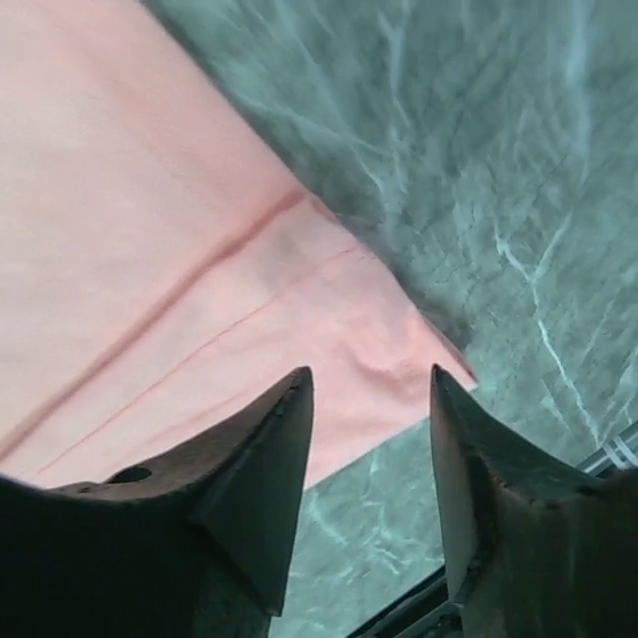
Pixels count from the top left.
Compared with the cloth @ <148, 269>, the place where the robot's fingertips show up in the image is lower.
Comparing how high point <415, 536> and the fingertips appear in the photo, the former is lower.
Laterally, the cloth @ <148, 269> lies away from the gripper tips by 3in to the left.
